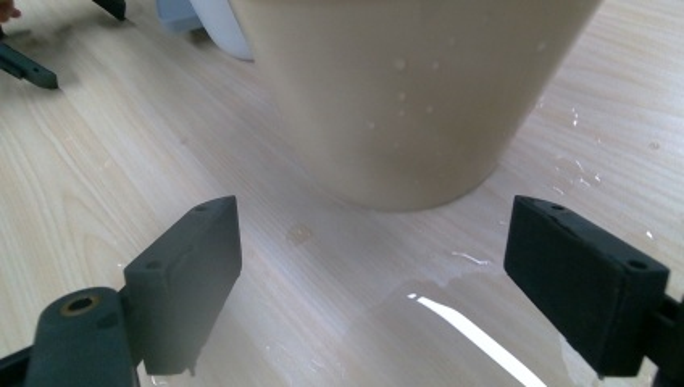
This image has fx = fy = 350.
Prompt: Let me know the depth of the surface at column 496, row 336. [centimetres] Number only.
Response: 15.6

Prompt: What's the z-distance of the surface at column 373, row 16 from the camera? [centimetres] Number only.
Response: 9.1

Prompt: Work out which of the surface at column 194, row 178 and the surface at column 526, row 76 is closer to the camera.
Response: surface at column 526, row 76

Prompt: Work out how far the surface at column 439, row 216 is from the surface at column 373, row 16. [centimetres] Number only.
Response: 12.3

